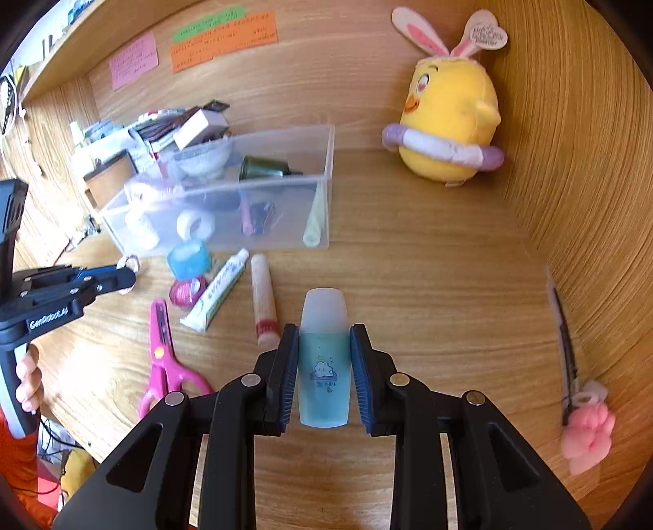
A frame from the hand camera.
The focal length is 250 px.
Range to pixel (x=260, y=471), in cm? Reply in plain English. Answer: Around 10.6 centimetres.
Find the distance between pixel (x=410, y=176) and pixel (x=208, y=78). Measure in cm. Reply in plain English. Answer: Straight line: 38.5 centimetres.
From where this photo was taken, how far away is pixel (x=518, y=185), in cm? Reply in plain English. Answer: Around 22.1 centimetres.
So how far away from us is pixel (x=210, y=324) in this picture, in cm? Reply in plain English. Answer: 18.1 centimetres or so.
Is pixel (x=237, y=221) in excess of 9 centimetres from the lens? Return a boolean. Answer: true
